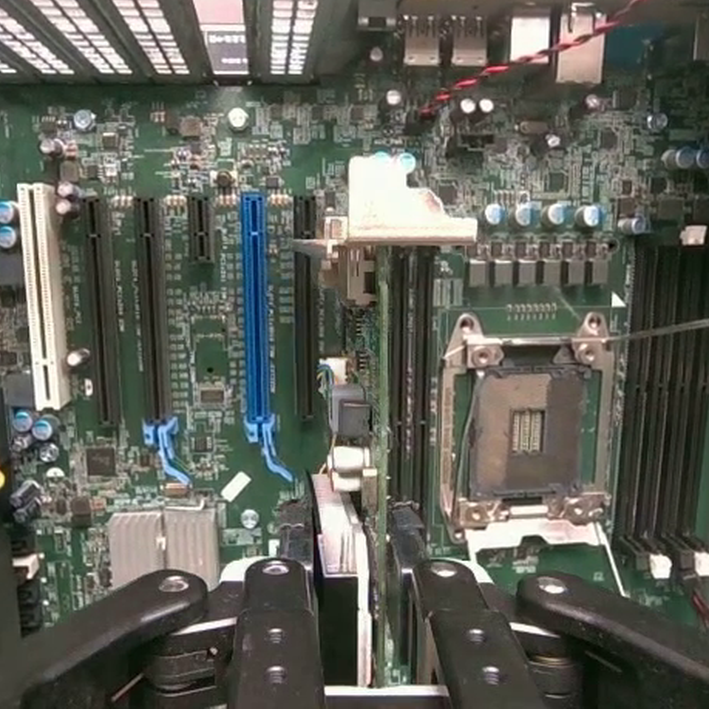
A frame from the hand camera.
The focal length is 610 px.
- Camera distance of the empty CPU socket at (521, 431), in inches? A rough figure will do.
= 10
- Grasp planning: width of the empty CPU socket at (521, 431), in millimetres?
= 49
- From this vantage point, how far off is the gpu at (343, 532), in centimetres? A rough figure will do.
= 14
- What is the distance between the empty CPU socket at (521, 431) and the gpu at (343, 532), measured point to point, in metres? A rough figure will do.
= 0.15
